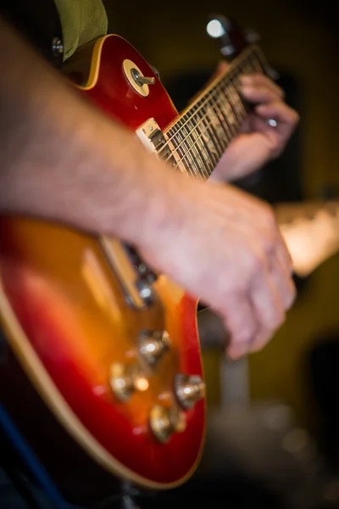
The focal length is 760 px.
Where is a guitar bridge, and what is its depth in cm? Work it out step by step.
Pixel: (130, 272)
Opposite edges: (103, 236), (149, 304)
Span in the image = sqrt((149 - 103)^2 + (304 - 236)^2) = 82 px
Real span ≈ 7.5 cm
Distance = focal length * real span / span in the image = 760 * 7.5 / 82 = 69.5 cm
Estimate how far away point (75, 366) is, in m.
0.64
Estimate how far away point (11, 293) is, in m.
0.61
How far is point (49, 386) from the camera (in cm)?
61.8
